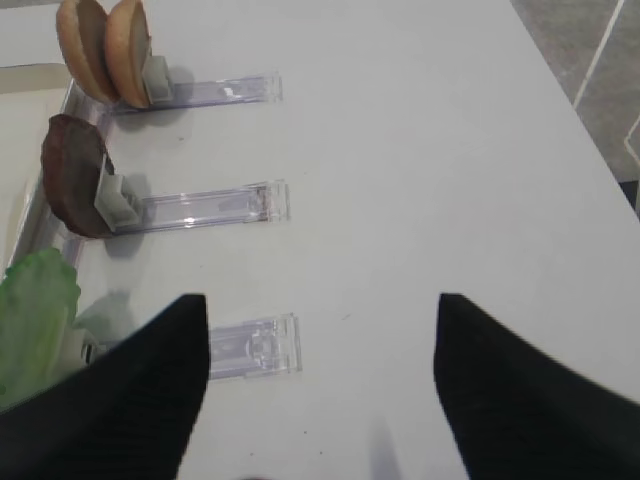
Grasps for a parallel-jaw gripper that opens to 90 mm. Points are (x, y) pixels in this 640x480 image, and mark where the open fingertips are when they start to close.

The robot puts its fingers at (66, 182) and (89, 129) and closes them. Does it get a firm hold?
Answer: No

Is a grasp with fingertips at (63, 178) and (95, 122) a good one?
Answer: No

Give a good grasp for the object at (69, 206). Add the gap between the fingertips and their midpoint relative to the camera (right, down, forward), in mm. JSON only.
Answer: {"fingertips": [[38, 156], [115, 164]], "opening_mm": 59, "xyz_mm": [-177, -46, 353]}

